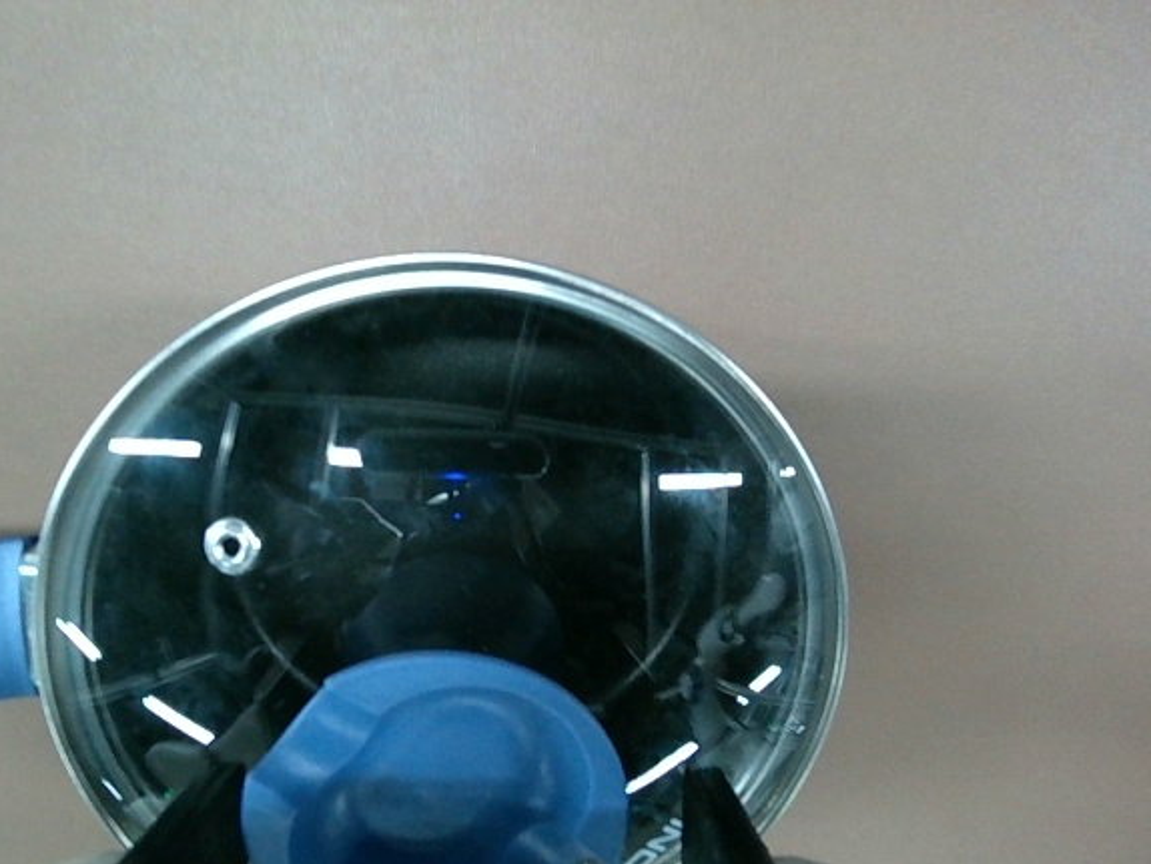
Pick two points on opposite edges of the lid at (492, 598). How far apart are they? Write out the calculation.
Physical size ≈ 16.8 cm
Endpoints: (64, 475), (834, 697)
Size in pixels = √((834 − 64)² + (697 − 475)²) = 801 px
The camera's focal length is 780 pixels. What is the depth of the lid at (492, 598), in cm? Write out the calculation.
Distance = focal length × physical size ÷ size in pixels = 780 × 16.8 ÷ 801 = 16.4 cm
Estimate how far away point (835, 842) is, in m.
0.29
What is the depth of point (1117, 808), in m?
0.30
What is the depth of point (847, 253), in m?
0.23
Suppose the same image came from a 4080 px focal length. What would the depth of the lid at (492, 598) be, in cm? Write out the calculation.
Distance = focal length × physical size ÷ size in pixels = 4080 × 16.8 ÷ 801 = 85.6 cm
